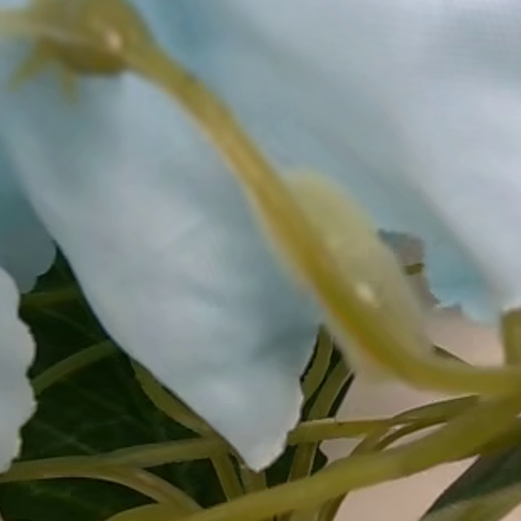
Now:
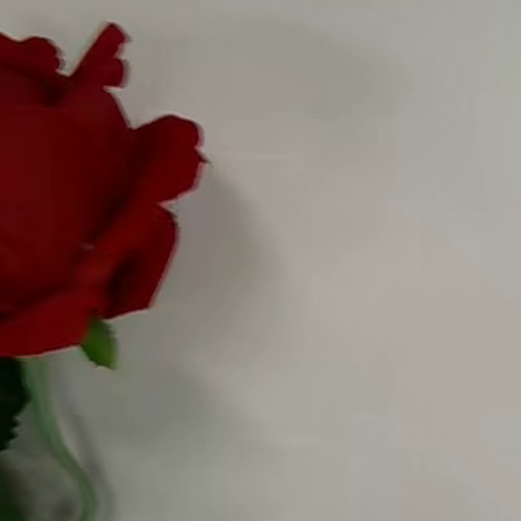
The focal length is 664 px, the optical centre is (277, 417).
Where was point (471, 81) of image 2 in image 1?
out of view
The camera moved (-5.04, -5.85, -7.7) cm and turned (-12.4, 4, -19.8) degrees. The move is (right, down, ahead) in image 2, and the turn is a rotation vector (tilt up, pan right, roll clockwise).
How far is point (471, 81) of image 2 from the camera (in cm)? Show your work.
In image 1: out of view, so can't triangulate
Estimated depth ≈ 16.3 cm
